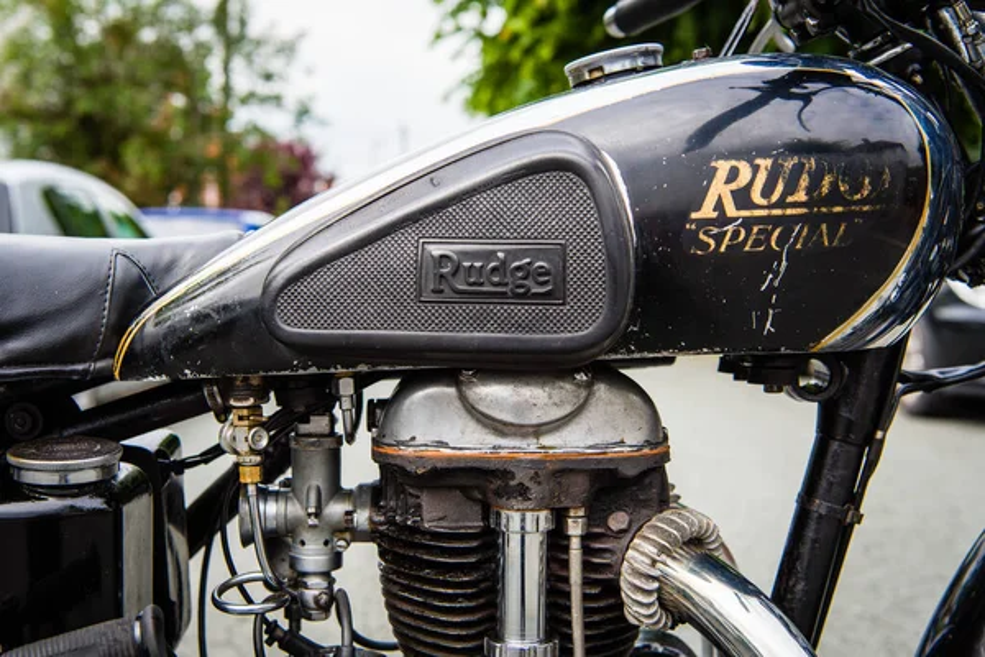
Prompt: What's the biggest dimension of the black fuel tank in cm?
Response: 58.0 cm

